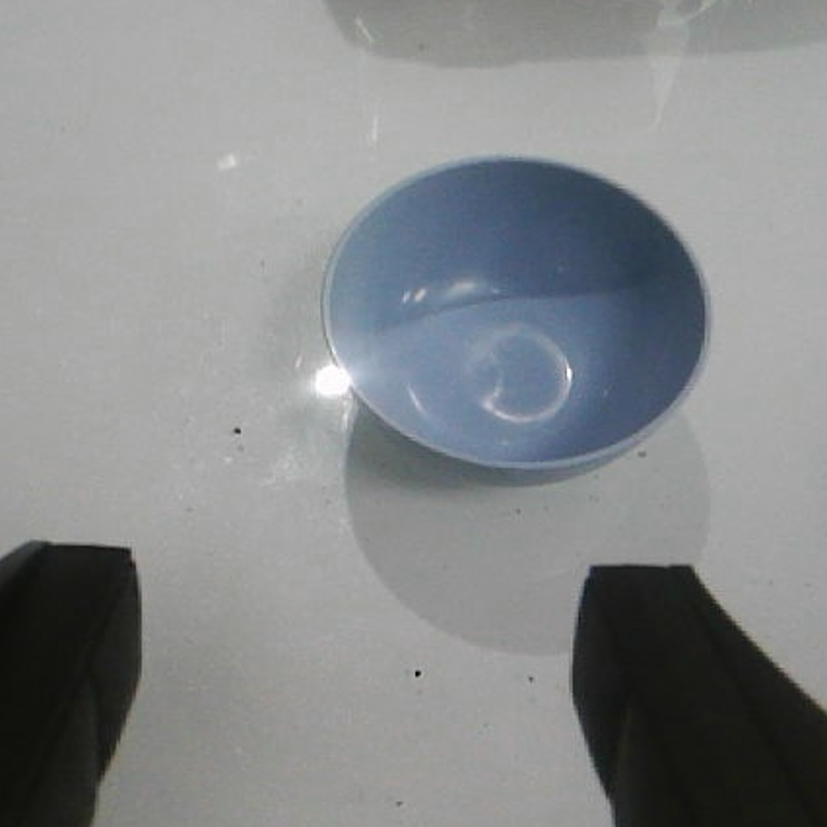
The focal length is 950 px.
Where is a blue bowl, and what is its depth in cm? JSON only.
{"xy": [513, 307], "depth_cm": 39.0}
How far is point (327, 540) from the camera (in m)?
0.350
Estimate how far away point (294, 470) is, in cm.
36.4
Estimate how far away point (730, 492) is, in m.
0.353
